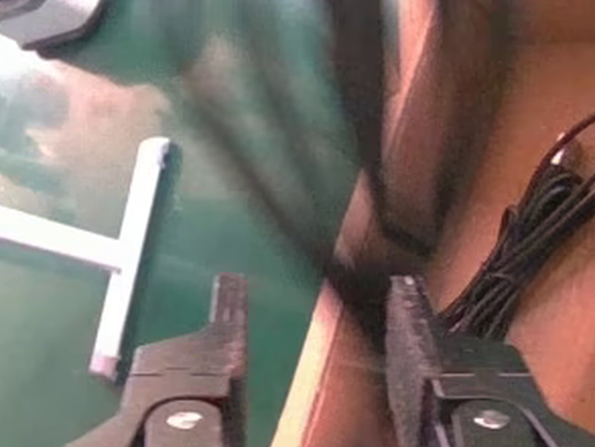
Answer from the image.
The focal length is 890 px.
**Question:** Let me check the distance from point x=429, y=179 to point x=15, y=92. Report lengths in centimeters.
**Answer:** Approx. 210.4 cm

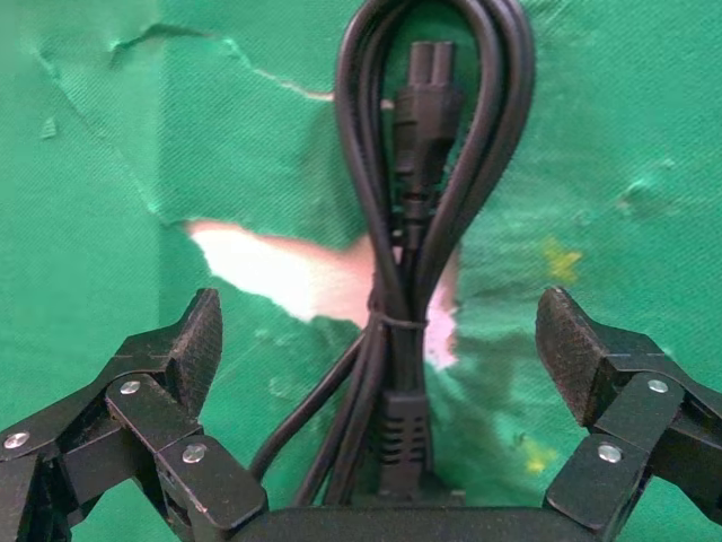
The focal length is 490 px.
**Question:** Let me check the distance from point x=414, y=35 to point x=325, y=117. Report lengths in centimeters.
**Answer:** Approx. 4.7 cm

